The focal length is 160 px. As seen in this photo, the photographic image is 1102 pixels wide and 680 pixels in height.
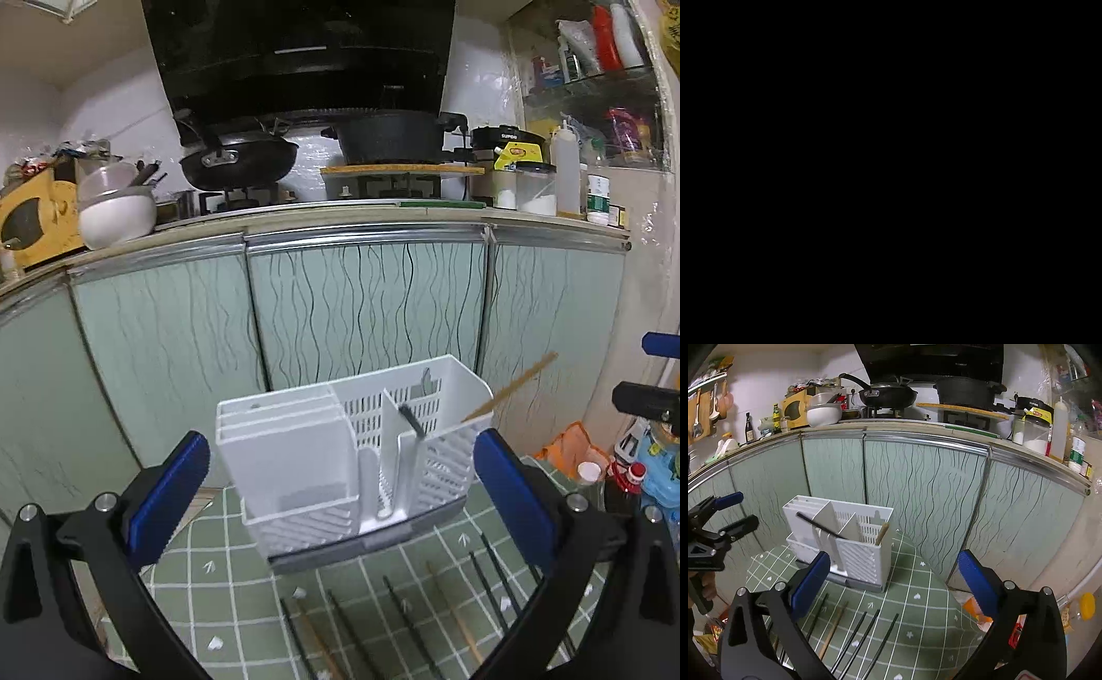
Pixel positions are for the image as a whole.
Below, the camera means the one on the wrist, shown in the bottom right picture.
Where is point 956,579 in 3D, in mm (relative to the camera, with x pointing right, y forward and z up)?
(298, 692, -333)

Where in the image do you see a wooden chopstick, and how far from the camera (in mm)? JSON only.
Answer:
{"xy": [882, 534], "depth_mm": 251}

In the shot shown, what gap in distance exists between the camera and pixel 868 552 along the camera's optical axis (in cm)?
25.8

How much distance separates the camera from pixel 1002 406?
44.1 cm

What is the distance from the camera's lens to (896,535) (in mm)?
512

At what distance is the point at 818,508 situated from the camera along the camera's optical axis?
294mm

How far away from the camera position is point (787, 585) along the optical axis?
0.064 meters

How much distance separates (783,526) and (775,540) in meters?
0.100

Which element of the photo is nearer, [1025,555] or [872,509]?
[872,509]

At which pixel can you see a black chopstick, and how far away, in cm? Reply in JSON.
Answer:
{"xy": [820, 526], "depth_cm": 22.9}

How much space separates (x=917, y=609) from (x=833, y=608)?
184 mm

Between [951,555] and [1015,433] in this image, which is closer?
[1015,433]

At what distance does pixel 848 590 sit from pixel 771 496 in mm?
689

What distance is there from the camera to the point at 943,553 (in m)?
0.653

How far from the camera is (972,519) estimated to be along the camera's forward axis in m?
0.508

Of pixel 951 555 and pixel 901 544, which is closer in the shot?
pixel 901 544

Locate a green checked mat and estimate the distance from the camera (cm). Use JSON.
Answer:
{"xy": [921, 603], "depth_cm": 31.6}

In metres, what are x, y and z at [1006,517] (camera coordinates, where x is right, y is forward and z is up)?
(0.366, 0.437, -0.018)

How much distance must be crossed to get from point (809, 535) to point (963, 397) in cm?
73.3

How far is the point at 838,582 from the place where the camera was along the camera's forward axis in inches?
13.03
